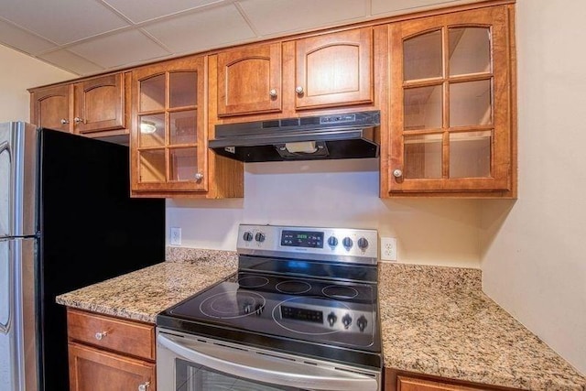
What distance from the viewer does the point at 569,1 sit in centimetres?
72

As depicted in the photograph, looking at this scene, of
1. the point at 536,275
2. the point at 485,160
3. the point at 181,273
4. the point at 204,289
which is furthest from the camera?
the point at 181,273

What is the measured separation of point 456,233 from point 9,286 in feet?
6.65

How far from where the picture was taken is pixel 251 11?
1.35 metres

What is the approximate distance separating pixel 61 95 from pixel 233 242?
1.39m

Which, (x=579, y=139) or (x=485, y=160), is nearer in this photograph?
(x=579, y=139)

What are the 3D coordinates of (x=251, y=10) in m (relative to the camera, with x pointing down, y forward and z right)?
(-0.94, 1.34, -0.21)

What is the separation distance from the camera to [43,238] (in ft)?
3.74

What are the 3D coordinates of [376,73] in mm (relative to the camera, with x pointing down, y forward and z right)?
(-508, 1099, 350)

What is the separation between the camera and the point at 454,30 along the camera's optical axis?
1.04 metres

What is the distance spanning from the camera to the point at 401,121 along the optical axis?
1070 mm

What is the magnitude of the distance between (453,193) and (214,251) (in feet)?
4.51

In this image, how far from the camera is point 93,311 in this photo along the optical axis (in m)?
1.13

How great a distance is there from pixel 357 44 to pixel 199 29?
3.07 feet

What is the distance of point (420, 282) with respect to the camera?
135cm

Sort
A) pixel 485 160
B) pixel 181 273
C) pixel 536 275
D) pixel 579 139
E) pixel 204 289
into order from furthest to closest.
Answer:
pixel 181 273 → pixel 204 289 → pixel 485 160 → pixel 536 275 → pixel 579 139

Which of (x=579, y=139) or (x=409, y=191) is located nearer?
(x=579, y=139)

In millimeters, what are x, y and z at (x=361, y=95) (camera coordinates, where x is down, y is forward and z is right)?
(-419, 1104, 286)

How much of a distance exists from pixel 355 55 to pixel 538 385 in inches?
48.0

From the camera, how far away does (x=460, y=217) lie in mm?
1314

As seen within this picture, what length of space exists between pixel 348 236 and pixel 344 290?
273 mm

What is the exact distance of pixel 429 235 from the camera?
1.35 m

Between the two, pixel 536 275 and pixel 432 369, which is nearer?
pixel 432 369
